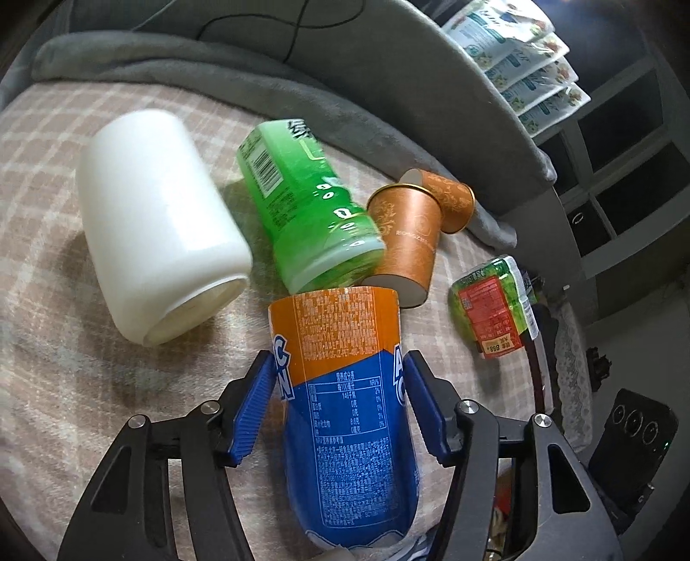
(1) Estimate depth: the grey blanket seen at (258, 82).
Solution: 19.6 centimeters.
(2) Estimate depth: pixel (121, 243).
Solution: 6.6 centimeters.
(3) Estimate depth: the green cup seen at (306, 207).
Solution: 13.6 centimeters.
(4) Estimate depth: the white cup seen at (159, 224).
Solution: 7.1 centimeters.
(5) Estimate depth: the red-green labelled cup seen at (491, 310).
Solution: 23.3 centimeters.
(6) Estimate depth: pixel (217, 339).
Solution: 13.1 centimeters.
